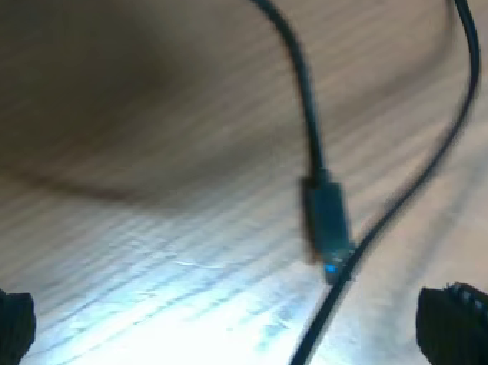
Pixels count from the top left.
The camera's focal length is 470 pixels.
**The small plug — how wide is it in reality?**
Approx. 1.6 centimetres

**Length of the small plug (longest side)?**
Approx. 4.3 centimetres

